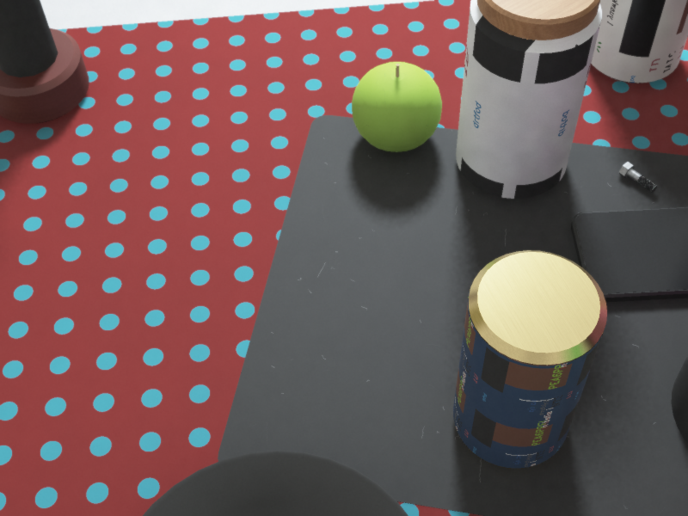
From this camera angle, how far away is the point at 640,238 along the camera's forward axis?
0.623 meters

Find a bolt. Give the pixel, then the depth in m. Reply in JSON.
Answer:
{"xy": [636, 176], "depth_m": 0.656}

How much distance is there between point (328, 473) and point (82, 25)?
1.567 meters

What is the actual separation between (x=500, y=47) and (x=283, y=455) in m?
0.260

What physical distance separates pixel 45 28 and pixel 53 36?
0.038 metres

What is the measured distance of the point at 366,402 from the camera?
567 mm

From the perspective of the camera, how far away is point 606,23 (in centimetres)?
68.9

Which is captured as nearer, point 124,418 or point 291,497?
point 291,497

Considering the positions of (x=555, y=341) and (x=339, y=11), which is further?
(x=339, y=11)

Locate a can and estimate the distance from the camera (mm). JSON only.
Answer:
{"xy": [525, 356], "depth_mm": 445}

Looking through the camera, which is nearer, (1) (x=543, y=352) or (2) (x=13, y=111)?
(1) (x=543, y=352)

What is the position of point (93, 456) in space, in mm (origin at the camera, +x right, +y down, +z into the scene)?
(-143, 113, 551)

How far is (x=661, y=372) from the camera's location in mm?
574

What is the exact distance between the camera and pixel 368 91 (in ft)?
2.129

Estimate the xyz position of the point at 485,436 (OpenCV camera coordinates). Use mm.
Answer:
(76, 96, 517)

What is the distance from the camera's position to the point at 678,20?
66.9 centimetres

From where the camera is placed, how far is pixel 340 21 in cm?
77.1

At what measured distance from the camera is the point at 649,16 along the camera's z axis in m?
0.664

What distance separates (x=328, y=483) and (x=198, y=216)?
0.221 metres
